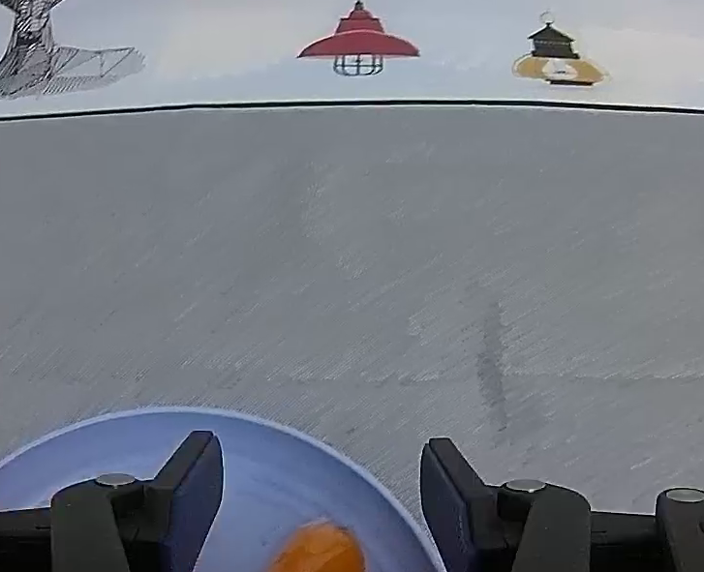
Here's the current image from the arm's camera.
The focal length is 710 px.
**what is distance of point 620,394 to the camera
No need to be exact. Spell it out.**
Thirty centimetres

**How far into the scene is point 505,4, counting from the camera? No need to be exact. Spell it out.**
Fifty centimetres

**Would you say point 23,437 or point 192,103 is farther from the camera?**
Point 192,103

**From where this photo was taken, how far away is point 128,154? No need to be exact. Spell it out.**
Forty-two centimetres

**Is point 416,73 farther from the camera than point 259,240?**
Yes

**I want to know how far point 128,154 is from point 505,4. No need to be exact. Spell it out.**
Twenty-nine centimetres

